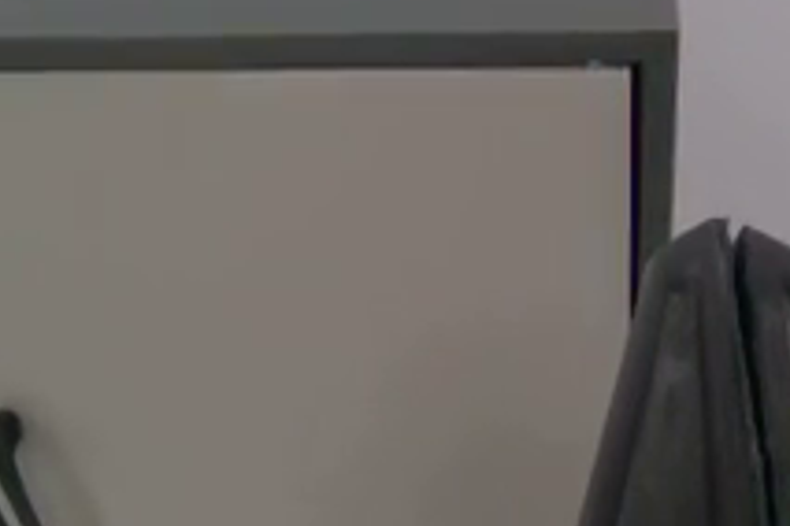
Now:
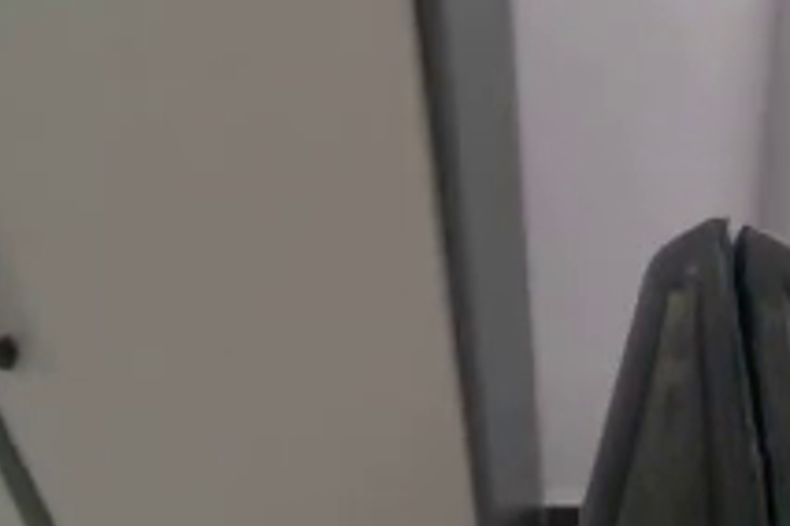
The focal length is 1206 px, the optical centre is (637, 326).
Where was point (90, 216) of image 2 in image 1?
[198, 447]
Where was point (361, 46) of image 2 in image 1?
[556, 261]
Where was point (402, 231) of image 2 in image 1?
[580, 459]
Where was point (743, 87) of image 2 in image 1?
out of view
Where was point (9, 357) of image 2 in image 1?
out of view
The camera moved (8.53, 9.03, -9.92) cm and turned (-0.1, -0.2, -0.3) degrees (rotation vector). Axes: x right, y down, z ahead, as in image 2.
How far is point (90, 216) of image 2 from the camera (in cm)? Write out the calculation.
Match in image 1: (198, 447)
Lens distortion: small
Without the rotation = (198, 447) rotated by (0.1, 0.2, 0.3) degrees = (202, 442)
Disparity in y = 442 - 216 = 226 px
Pixels from centre = 442 - 326 = 116 px
Depth = (focal length * move down - pixels from centre * move ahead) / disparity = (1206 * 9.03 - 116 * (-9.92)) / 226 = (10890.18 - (-1150.72)) / 226 = 12040.9 / 226 = 53.3 cm
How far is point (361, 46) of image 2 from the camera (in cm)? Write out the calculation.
Match in image 1: (556, 261)
Lens distortion: small
Without the rotation = (556, 261) rotated by (0.1, 0.2, 0.3) degrees = (561, 258)
Disparity in y = 258 - 46 = 212 px
Pixels from centre = 258 - 326 = -68 px
Depth = (focal length * move down - pixels from centre * move ahead) / disparity = (1206 * 9.03 - (-68) * (-9.92)) / 212 = (10890.18 - 674.56) / 212 = 10215.62 / 212 = 48.2 cm
